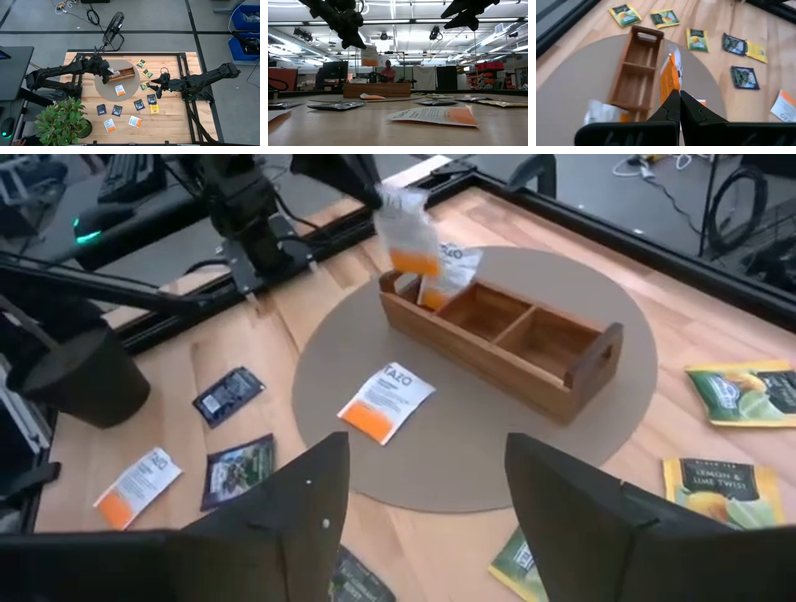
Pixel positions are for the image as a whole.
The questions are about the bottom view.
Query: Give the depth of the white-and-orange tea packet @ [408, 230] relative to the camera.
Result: 12.8 in
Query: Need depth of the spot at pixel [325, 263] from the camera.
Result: 25.1 in
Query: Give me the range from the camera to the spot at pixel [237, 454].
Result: 16.4 in
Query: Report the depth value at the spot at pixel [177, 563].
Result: 1.4 in
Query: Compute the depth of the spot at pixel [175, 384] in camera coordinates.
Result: 20.9 in
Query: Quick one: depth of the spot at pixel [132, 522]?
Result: 15.6 in
